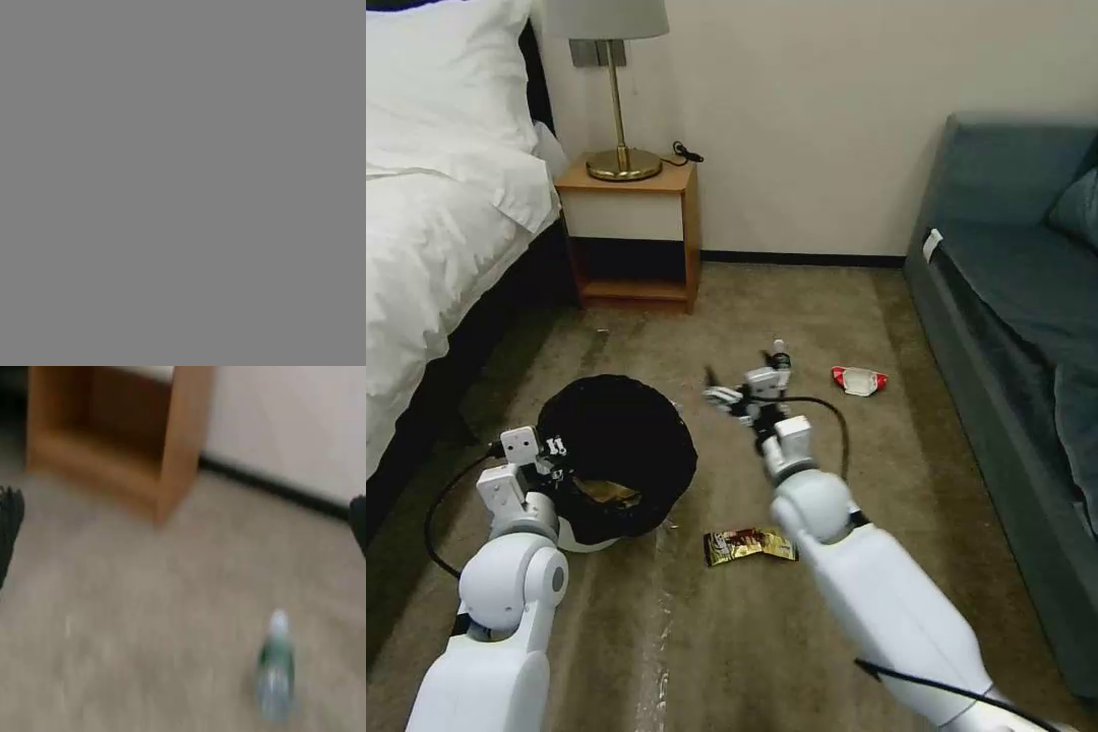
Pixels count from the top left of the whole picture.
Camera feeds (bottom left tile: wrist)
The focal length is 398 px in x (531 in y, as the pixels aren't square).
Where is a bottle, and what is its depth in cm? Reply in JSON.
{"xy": [275, 668], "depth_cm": 60.0}
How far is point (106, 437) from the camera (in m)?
1.200
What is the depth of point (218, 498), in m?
1.159
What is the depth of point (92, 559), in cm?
82.2
